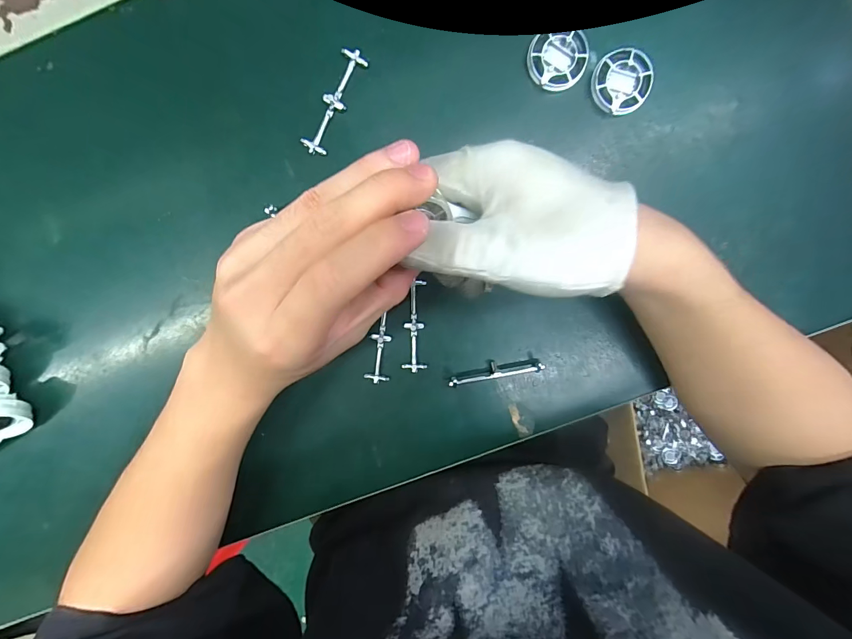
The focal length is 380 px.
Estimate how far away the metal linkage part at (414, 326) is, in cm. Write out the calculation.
Edges: (415, 279), (414, 373)
True span ≈ 7.0 cm
Apparent span = √((415 − 414)² + (373 − 279)²) = 94 px
Distance = focal length × true span ÷ apparent span = 380 × 7.0 ÷ 94 = 28.3 cm
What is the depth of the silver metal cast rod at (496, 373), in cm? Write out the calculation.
Edges: (448, 379), (542, 362)
True span ≈ 7.3 cm
Apparent span = √((542 − 448)² + (379 − 362)²) = 96 px
Distance = focal length × true span ÷ apparent span = 380 × 7.3 ÷ 96 = 28.9 cm
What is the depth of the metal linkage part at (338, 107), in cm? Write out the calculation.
Edges: (358, 49), (311, 154)
True span ≈ 7.9 cm
Apparent span = √((358 − 311)² + (154 − 49)²) = 115 px
Distance = focal length × true span ÷ apparent span = 380 × 7.9 ÷ 115 = 26.1 cm
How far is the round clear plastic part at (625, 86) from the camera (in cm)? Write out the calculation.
Edges: (622, 47), (622, 115)
True span ≈ 4.6 cm
Apparent span = 115 − 47 = 68 px
Distance = focal length × true span ÷ apparent span = 380 × 4.6 ÷ 68 = 25.7 cm
